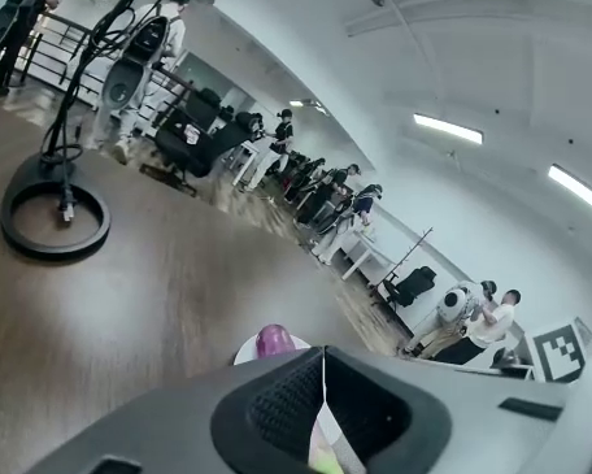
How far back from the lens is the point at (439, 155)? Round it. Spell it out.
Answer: three hundred thirty-three centimetres
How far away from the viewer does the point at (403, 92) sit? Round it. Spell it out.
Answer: two hundred ninety-four centimetres
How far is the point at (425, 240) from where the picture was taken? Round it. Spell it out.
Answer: three hundred twenty-one centimetres
